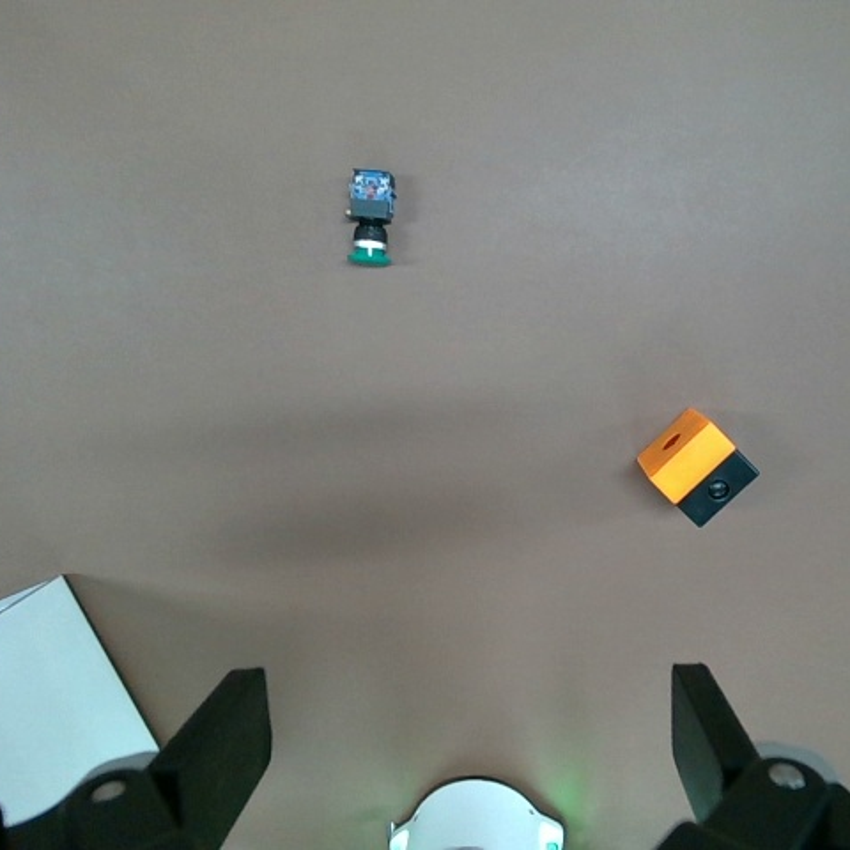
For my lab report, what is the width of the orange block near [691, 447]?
Around 7.1 centimetres across.
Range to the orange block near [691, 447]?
About 58.7 centimetres from the camera.
